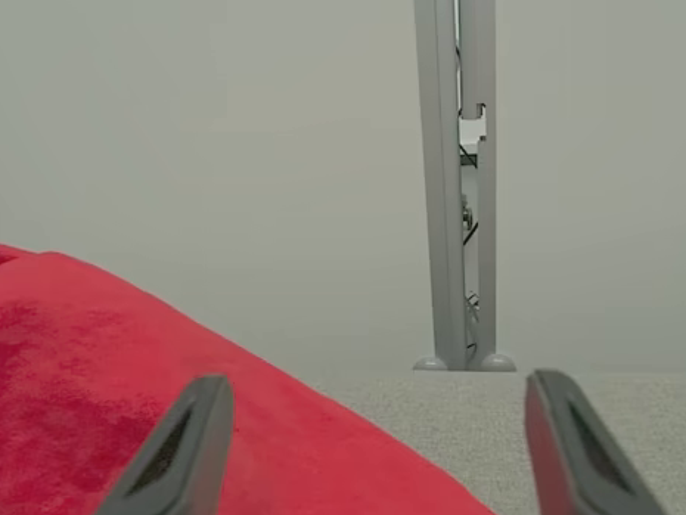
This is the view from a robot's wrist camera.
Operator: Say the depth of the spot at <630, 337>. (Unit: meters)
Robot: 0.734 m
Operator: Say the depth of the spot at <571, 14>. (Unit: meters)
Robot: 0.658 m
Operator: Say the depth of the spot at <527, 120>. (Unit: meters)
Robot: 0.693 m
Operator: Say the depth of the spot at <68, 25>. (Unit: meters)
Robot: 0.748 m
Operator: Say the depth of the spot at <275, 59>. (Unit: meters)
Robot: 0.717 m
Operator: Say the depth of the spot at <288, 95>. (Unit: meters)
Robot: 0.724 m
